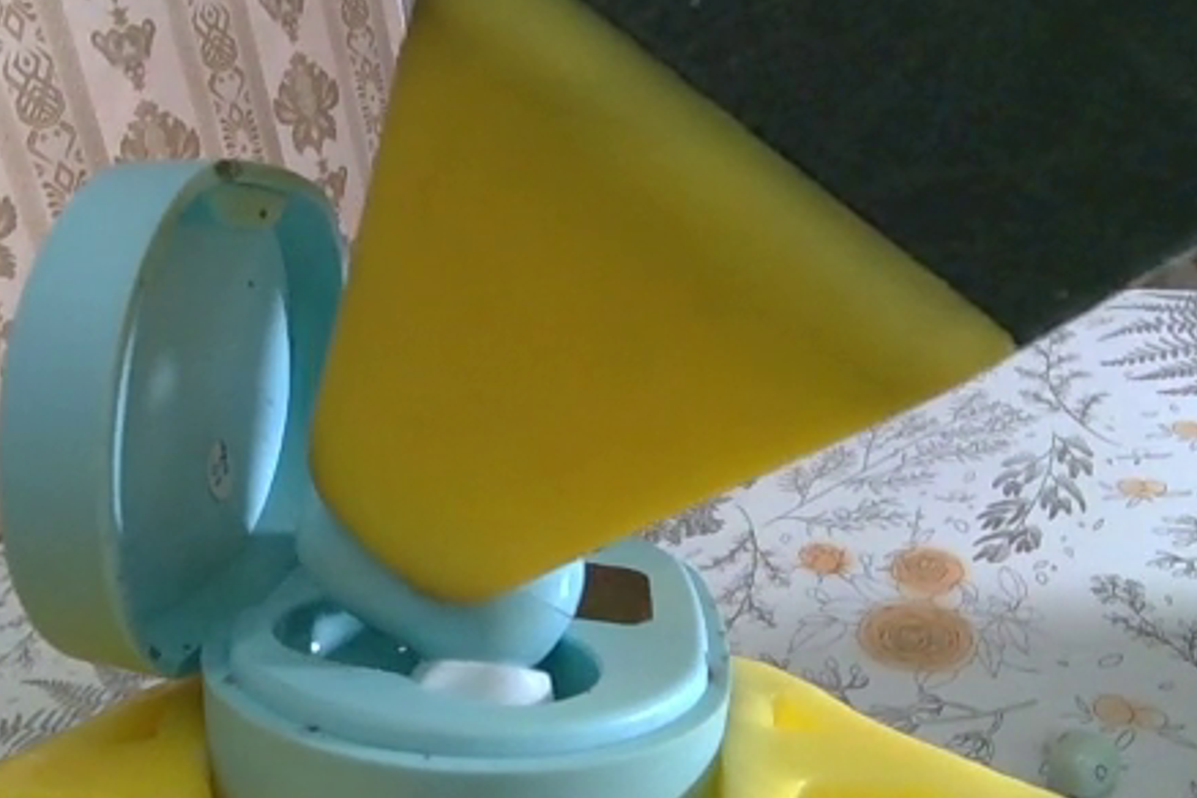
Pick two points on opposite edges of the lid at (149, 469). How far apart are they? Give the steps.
True span: about 3.6 cm
Edges: (119, 665), (198, 163)
Span in pixels = sqrt((198 - 119)^2 + (665 - 163)^2) = 508 px
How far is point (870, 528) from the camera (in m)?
0.448
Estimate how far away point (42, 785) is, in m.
0.068
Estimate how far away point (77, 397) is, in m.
0.064
